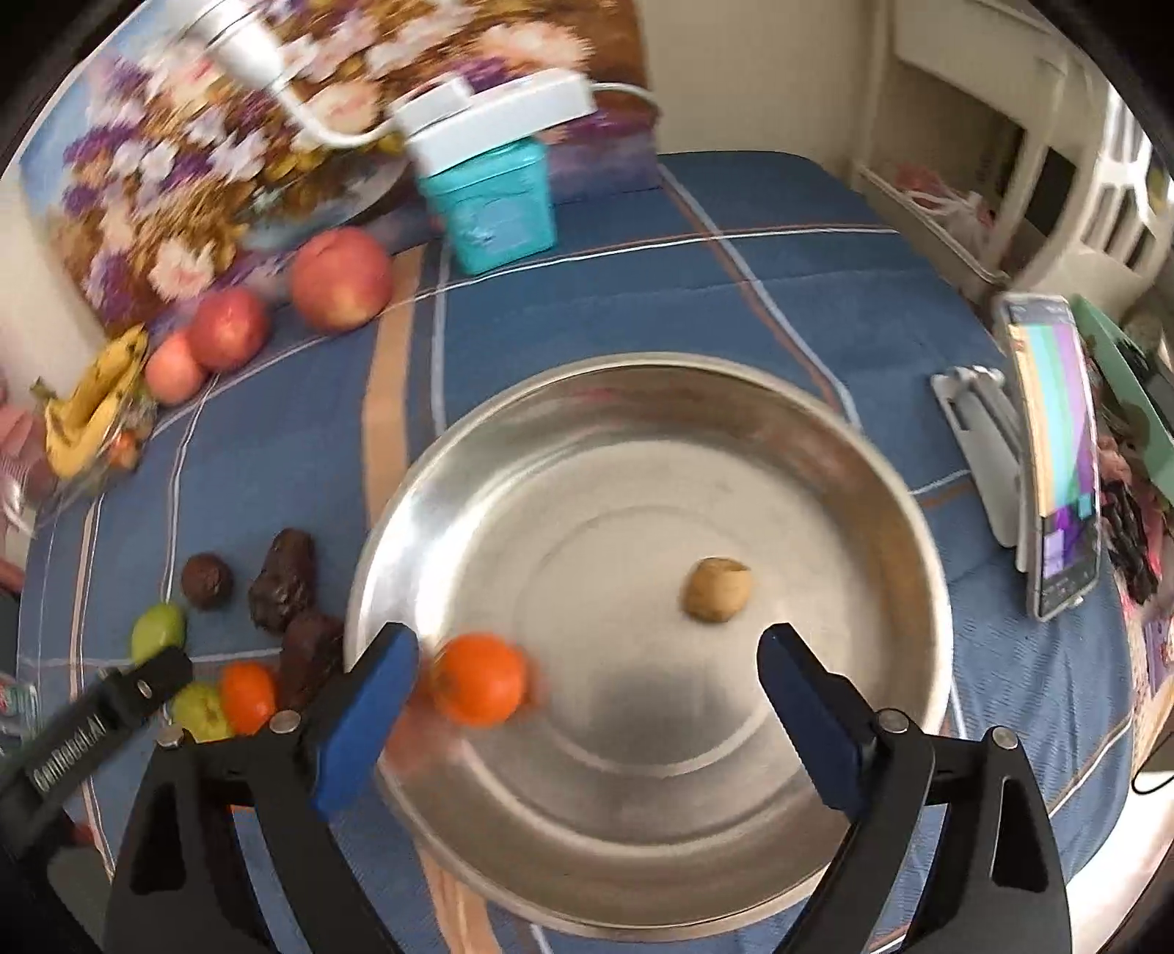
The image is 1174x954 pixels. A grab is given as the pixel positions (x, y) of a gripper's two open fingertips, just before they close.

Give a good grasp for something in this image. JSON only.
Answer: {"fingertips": [[670, 561], [759, 625]]}

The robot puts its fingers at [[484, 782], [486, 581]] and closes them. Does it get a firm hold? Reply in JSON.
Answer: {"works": true}

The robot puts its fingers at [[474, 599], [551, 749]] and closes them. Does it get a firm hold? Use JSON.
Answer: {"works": true}

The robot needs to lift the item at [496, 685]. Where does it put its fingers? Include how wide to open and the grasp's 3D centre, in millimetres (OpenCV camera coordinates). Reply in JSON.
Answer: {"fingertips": [[486, 751], [497, 612]], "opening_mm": 56, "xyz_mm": [-36, 68, 161]}

